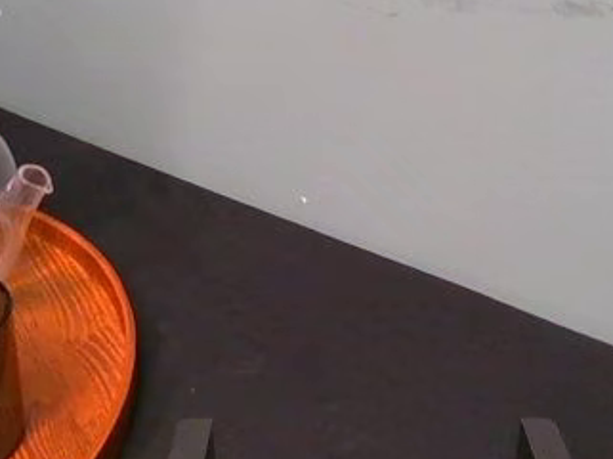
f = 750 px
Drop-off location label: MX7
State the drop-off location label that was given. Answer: MX7
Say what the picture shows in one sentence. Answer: The picture shows a mostly empty dark surface beside a pale grey one, with part of a round orange-brown tray and the items on it at the left.
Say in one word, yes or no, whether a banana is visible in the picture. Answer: No
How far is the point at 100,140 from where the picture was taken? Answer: About 22.9 in
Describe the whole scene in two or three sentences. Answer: A dark, flat surface meets a pale grey surface along a slanting edge. At the left, partly cut off, is a round orange-brown tray with a wood-grain look, holding a clear spouted vessel and a dark brown item. The tips of two gripper fingers show at the bottom edge.
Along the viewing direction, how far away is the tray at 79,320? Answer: About 14.8 in
